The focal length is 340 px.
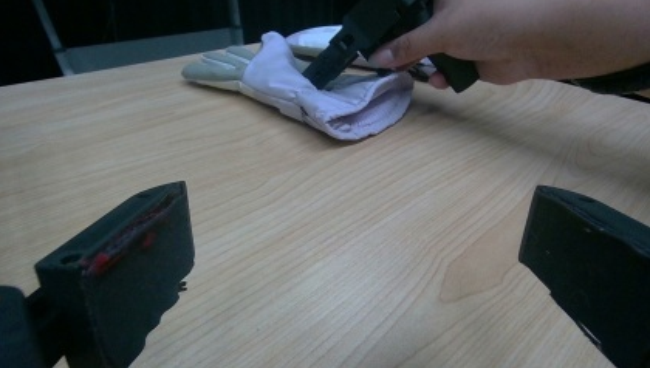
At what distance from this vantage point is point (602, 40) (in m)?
0.205

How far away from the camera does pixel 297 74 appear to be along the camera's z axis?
0.307 meters

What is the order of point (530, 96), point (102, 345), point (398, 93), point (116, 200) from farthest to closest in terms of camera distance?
point (530, 96)
point (398, 93)
point (116, 200)
point (102, 345)

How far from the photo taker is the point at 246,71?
327 millimetres

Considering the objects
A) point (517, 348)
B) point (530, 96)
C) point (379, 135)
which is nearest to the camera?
point (517, 348)

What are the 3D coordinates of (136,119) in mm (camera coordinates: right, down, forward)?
(-172, -59, 306)

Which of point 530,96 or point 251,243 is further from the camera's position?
point 530,96

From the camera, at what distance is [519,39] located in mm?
227

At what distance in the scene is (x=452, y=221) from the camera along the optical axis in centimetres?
19.8

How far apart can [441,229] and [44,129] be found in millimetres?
333

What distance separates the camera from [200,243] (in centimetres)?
17.9

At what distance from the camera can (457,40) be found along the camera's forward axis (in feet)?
0.811

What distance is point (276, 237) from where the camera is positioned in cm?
18.5

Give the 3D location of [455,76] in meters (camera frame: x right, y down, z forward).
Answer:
(0.108, -0.089, 0.278)

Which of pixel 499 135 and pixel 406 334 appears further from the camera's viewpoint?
pixel 499 135

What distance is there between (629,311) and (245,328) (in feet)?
0.408

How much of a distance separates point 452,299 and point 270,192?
124 mm

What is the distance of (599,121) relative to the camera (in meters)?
0.312

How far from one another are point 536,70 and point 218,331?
0.877 ft

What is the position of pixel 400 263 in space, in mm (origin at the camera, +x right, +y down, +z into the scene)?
(38, 41, 170)

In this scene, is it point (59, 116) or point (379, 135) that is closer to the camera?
point (379, 135)

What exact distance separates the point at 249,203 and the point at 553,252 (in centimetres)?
16.3
